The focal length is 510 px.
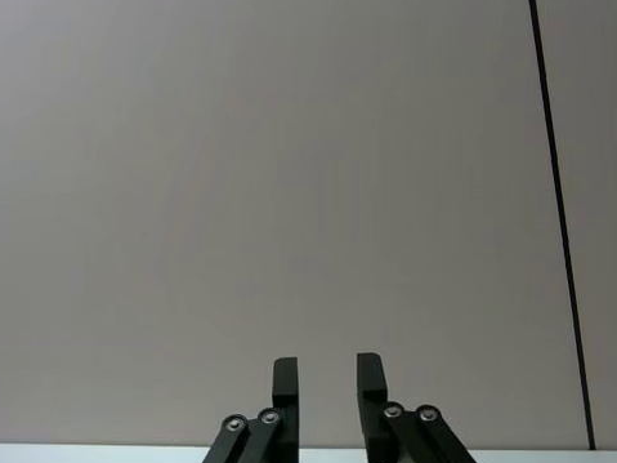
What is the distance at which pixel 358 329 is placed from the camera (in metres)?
0.457

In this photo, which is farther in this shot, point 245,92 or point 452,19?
point 245,92

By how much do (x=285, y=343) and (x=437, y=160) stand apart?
0.228 m

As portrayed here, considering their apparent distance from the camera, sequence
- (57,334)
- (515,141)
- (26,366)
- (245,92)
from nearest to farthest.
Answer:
(515,141), (245,92), (57,334), (26,366)

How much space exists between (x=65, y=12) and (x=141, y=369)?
14.34 inches

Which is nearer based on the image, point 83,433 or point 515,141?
point 515,141

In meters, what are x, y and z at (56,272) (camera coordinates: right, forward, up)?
(-0.270, 0.544, -0.044)

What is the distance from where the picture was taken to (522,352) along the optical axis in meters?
0.416

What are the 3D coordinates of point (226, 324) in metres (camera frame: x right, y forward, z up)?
(-0.081, 0.501, -0.091)

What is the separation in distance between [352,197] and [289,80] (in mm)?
104

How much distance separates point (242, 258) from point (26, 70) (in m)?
0.260

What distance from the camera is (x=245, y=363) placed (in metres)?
0.513

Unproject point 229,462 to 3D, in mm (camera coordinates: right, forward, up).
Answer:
(-22, 145, -65)

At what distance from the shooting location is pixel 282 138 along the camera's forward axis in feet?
1.341

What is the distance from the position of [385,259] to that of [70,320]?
366mm

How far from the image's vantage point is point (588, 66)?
0.324 metres

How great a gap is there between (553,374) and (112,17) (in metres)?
0.466

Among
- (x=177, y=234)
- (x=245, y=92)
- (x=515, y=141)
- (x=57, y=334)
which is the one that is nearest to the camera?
(x=515, y=141)

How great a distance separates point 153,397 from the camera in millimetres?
572

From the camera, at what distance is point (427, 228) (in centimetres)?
40.1

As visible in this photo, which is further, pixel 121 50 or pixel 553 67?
pixel 121 50

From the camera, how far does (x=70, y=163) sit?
48.2cm

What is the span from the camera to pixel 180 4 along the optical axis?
391mm
